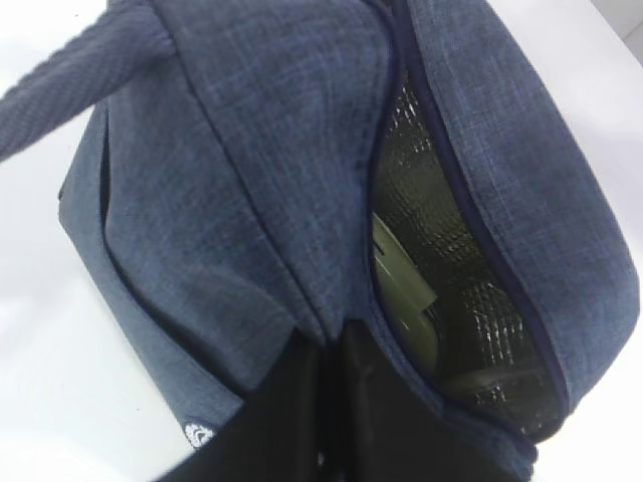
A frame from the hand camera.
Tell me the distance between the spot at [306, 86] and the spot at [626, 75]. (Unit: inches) 26.4 in
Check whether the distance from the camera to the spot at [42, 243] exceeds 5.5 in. Yes
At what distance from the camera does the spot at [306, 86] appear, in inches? 4.2 in
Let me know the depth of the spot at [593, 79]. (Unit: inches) 23.6 in
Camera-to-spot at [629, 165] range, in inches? 21.4 in
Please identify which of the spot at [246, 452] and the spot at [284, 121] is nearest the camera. The spot at [246, 452]
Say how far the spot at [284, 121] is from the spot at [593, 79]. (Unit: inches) 24.3 in
